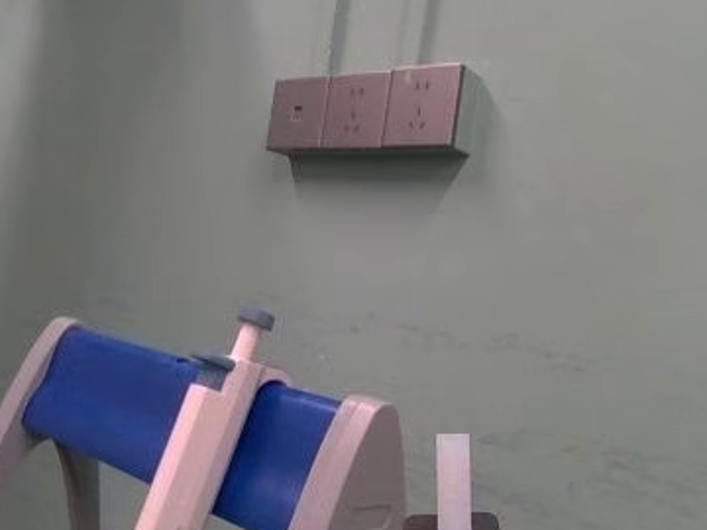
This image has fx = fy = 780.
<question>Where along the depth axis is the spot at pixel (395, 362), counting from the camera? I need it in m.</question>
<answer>That's 0.818 m.</answer>
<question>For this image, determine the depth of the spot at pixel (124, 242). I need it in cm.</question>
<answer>About 114.6 cm from the camera.</answer>
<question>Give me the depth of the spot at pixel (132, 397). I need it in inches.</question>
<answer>About 18.0 in.</answer>
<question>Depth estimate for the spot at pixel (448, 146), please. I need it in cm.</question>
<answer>It's 77.8 cm away.</answer>
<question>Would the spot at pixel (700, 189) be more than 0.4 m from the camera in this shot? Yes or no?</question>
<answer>Yes</answer>
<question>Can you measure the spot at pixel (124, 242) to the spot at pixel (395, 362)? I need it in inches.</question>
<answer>I get 20.4 in.</answer>
